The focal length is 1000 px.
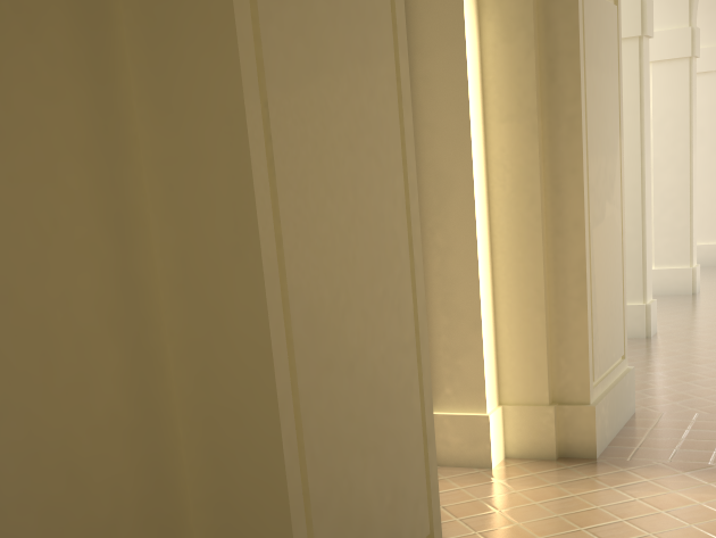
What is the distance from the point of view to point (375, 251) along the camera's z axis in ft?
14.1

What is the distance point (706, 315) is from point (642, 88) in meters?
3.45

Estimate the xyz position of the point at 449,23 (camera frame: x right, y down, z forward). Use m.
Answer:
(0.65, -1.70, 7.38)

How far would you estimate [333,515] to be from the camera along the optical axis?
3.85 metres

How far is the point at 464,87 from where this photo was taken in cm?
738

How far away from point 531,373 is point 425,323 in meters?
3.18

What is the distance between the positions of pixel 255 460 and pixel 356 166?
1.29 m

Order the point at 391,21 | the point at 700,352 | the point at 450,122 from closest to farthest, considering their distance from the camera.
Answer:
1. the point at 391,21
2. the point at 450,122
3. the point at 700,352

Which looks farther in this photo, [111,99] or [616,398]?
[616,398]

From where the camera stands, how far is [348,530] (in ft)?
13.0

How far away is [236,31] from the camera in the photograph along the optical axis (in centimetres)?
342

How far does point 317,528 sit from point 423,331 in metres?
1.29

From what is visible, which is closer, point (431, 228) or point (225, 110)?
point (225, 110)

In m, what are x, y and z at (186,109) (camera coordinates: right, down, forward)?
(-0.58, -0.53, 3.54)

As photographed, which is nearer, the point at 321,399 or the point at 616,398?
the point at 321,399

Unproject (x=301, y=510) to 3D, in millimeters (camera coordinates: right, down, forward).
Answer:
(-212, 894, 3634)

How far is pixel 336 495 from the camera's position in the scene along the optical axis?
12.7 feet

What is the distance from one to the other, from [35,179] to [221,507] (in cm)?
136

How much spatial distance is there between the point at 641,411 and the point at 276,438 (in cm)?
614

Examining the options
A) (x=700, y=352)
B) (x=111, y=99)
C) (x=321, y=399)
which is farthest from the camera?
(x=700, y=352)

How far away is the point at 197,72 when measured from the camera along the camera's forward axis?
3.50m

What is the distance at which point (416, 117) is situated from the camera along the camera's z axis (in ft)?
24.8

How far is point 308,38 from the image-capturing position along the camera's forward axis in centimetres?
384
